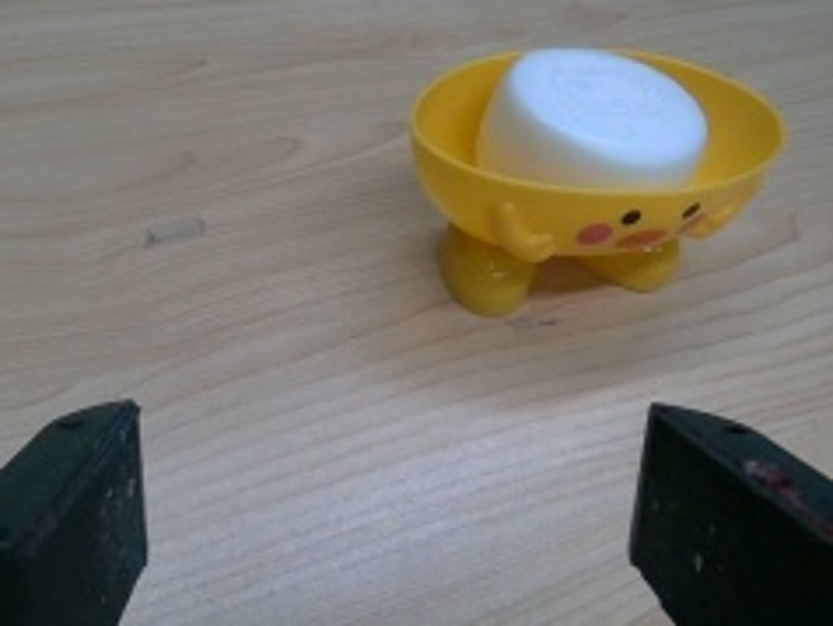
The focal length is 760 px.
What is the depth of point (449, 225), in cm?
25.9
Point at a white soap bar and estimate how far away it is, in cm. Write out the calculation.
Location: (593, 124)
Opposite edges: (493, 107), (704, 133)
Size in pixels = √((704 − 493)² + (133 − 107)²) = 213 px
Actual size ≈ 6.2 cm
Distance = focal length × actual size ÷ size in pixels = 760 × 6.2 ÷ 213 = 22.1 cm
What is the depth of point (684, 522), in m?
0.090
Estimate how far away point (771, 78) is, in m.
0.376
